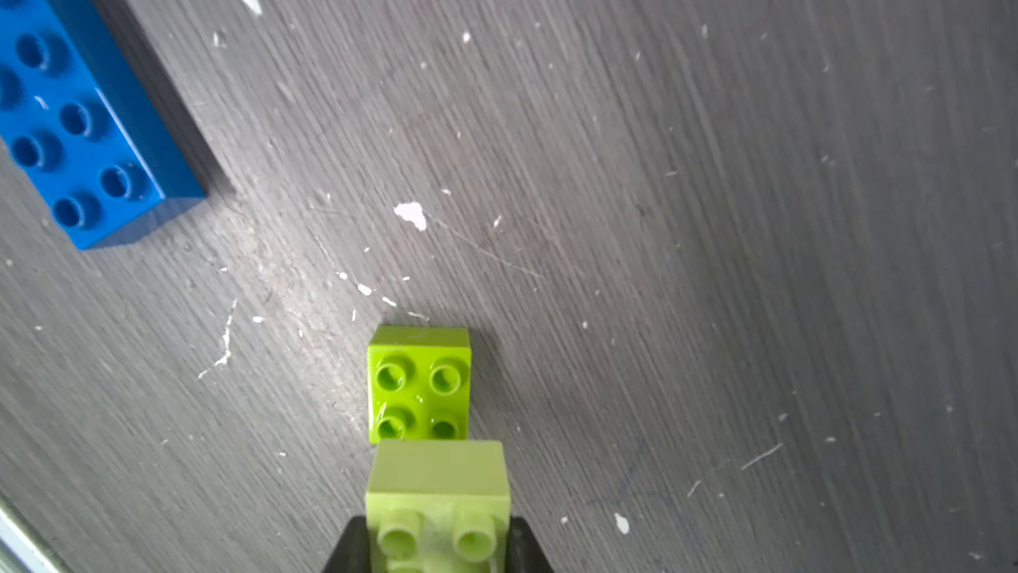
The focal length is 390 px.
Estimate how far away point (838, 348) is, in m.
0.136
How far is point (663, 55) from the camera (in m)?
0.115
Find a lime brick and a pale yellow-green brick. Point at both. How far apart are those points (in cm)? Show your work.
Lime brick: at (419, 383), depth ≈ 12.0 cm
Pale yellow-green brick: at (438, 488), depth ≈ 8.5 cm
Gap across the image ≈ 1.7 cm
Depth gap = 12.0 − 8.5 = 3.5 cm
Straight-line distance = √(gap across the image² + depth gap²) = √(1.7² + 3.5²) = 3.9 cm
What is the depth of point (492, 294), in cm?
13.3
